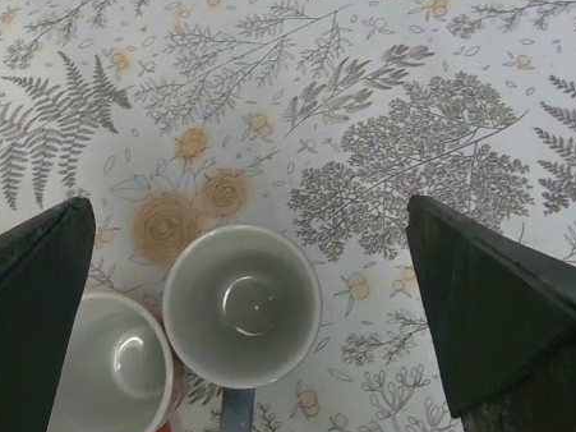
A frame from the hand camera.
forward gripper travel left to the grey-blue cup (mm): 59
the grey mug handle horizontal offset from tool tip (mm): left by 7
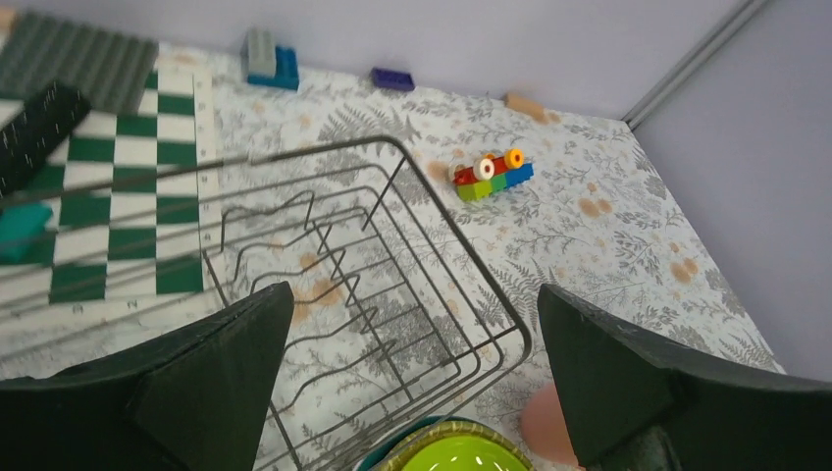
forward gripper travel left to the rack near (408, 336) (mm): 124
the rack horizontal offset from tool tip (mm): left by 8
